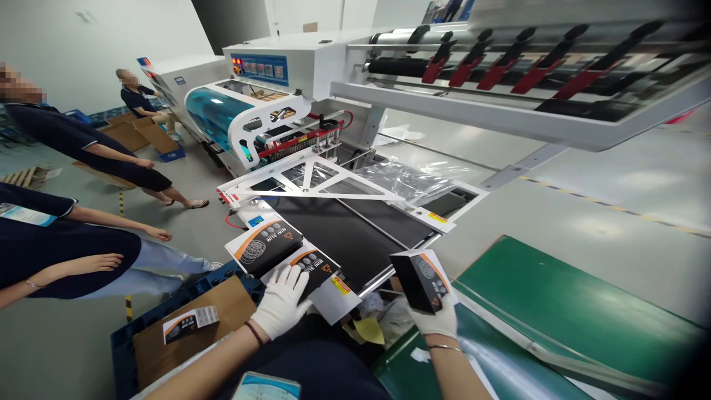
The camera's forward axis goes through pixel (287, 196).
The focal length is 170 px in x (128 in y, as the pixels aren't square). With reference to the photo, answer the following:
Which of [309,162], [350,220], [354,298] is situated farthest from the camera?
[309,162]

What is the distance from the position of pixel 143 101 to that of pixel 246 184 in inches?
120.63

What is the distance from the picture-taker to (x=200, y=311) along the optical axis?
1.029 meters

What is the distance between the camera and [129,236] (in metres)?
0.856

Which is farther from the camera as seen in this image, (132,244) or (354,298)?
(132,244)

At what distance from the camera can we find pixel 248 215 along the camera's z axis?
86.6cm

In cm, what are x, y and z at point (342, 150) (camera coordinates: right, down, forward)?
(45.9, -51.5, 144.1)

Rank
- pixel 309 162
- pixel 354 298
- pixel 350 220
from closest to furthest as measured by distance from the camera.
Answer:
pixel 354 298
pixel 350 220
pixel 309 162

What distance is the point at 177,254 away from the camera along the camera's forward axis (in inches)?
45.18

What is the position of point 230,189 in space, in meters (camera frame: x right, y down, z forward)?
(-0.282, -0.049, 0.866)

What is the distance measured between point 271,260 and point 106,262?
674 millimetres

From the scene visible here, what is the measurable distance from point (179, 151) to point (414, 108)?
311.3 cm

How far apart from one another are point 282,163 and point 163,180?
1317mm

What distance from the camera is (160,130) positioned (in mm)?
2467

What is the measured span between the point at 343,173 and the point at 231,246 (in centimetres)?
65.9

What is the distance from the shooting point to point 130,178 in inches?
60.57

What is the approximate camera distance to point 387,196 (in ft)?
2.427

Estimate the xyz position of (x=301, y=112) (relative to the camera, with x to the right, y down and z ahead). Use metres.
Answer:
(0.073, -0.556, 0.861)

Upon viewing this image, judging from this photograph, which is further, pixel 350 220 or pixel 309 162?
pixel 309 162

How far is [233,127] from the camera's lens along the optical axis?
0.771m

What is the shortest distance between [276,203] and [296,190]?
14.5 centimetres

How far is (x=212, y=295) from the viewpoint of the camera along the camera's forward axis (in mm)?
1209
